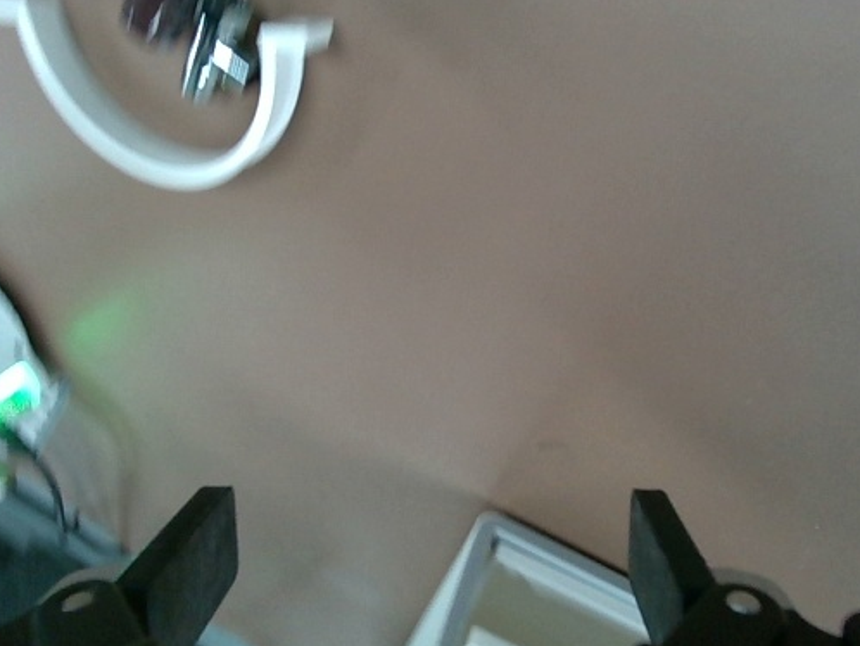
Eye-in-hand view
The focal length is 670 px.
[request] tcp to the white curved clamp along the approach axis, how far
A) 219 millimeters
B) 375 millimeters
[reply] A)
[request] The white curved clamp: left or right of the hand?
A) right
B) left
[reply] B)
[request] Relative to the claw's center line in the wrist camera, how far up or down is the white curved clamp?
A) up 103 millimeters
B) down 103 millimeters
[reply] A)
